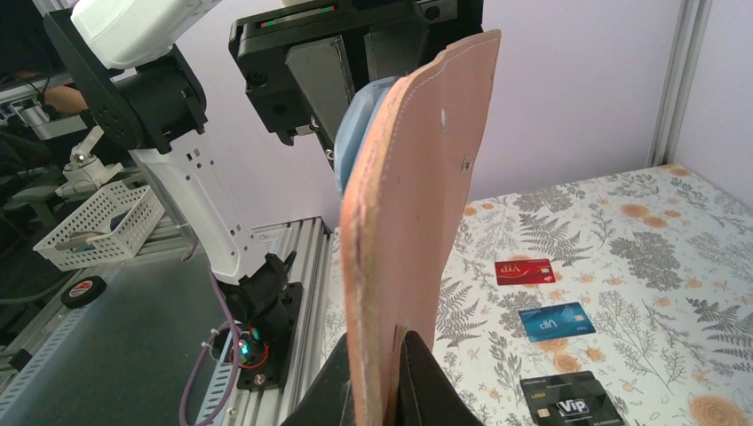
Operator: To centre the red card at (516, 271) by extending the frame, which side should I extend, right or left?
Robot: right
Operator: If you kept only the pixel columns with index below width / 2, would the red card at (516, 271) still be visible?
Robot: no
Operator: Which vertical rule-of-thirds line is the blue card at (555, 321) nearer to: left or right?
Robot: right
